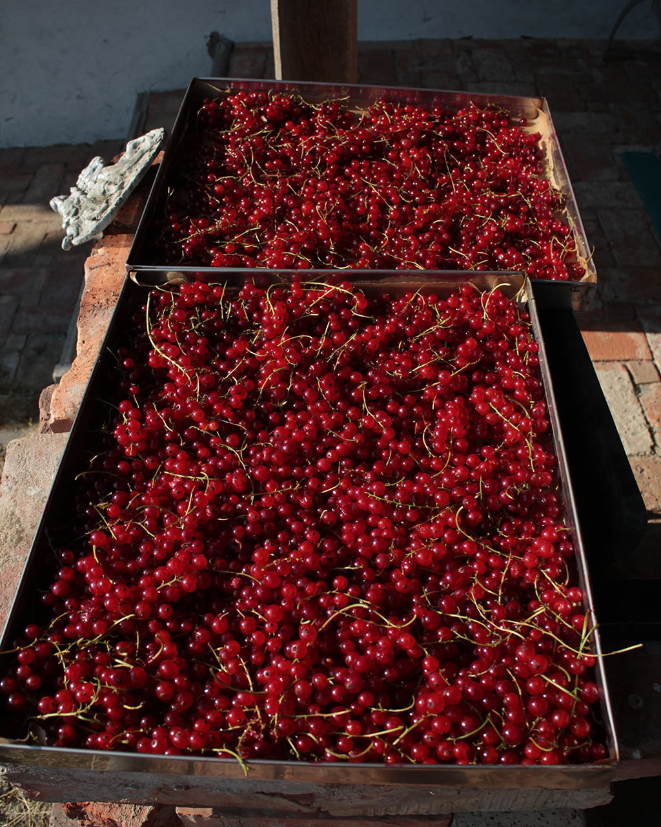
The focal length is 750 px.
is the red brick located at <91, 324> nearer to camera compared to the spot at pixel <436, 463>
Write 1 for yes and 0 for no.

0

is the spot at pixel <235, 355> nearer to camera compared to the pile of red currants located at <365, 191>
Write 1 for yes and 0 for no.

1

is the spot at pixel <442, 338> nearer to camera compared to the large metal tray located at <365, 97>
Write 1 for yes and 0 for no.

1

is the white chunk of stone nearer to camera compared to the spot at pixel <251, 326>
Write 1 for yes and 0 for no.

0

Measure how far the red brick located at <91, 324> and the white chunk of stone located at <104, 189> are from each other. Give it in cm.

Taking depth into account, the red brick located at <91, 324> and the white chunk of stone located at <104, 189> are 14.4 cm apart.

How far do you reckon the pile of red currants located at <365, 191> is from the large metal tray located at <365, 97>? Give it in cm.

Measured point to point, the pile of red currants located at <365, 191> and the large metal tray located at <365, 97> are 15.8 cm apart.

